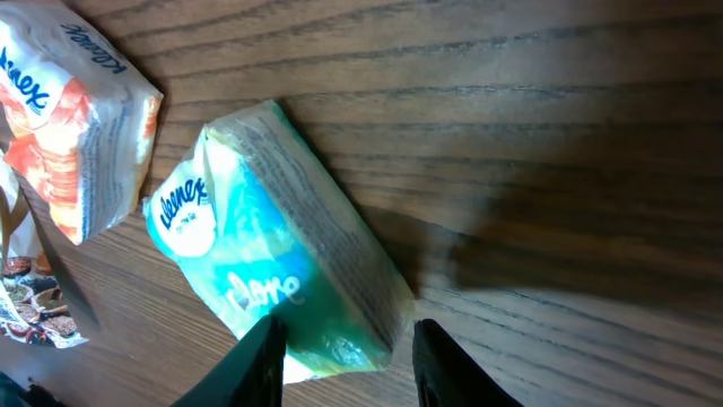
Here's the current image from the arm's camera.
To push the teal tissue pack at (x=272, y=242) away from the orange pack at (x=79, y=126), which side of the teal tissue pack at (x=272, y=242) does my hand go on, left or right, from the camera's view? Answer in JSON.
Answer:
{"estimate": "left"}
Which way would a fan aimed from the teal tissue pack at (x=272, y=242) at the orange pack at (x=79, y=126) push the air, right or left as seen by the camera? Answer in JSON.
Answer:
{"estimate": "left"}
